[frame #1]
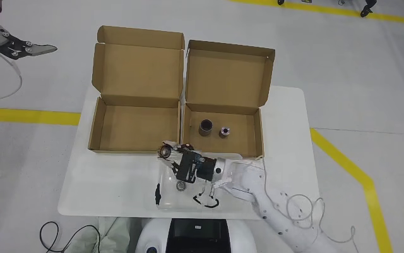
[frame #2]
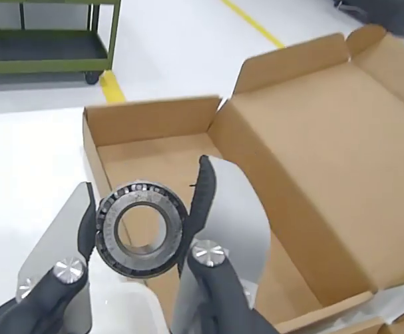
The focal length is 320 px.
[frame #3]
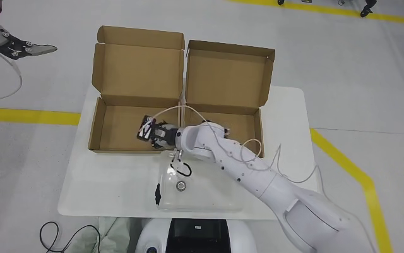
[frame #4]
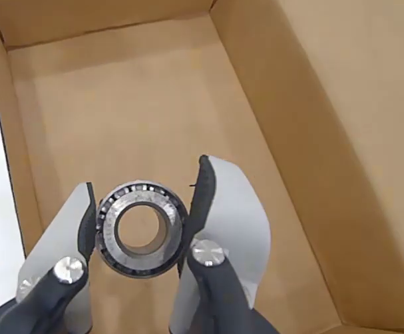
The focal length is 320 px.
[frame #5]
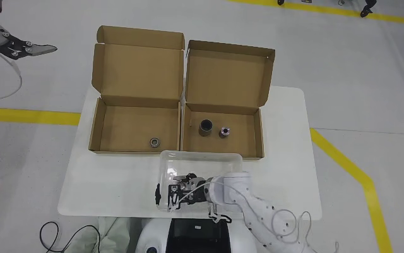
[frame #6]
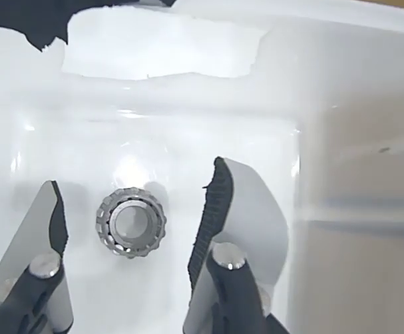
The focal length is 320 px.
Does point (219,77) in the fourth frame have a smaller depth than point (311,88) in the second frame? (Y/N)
Y
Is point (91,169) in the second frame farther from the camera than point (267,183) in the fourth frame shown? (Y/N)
Y
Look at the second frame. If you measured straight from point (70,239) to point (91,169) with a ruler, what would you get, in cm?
33.0
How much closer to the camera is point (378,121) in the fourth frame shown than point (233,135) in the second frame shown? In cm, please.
24.9
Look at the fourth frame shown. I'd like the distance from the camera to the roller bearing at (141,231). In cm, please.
23.6
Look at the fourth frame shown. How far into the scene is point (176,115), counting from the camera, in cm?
27.8
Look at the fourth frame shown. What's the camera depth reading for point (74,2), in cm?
25.0
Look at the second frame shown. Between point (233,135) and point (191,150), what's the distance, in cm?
6.4
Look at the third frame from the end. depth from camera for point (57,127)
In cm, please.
24.6
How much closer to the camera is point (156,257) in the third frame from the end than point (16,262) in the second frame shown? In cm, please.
18.7
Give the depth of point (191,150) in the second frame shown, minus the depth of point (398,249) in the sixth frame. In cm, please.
33.9
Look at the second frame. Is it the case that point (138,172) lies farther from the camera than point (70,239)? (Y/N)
Y
